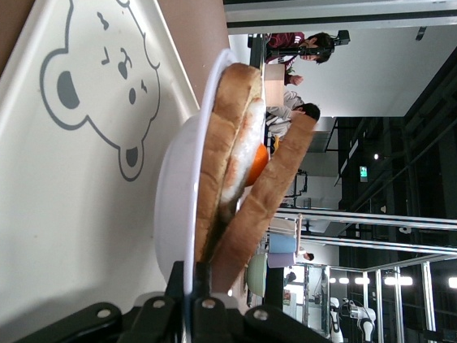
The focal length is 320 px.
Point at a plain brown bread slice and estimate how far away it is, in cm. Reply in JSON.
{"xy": [243, 233], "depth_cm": 16.9}
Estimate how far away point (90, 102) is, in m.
0.162
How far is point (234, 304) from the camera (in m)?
0.129
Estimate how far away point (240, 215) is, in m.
0.170
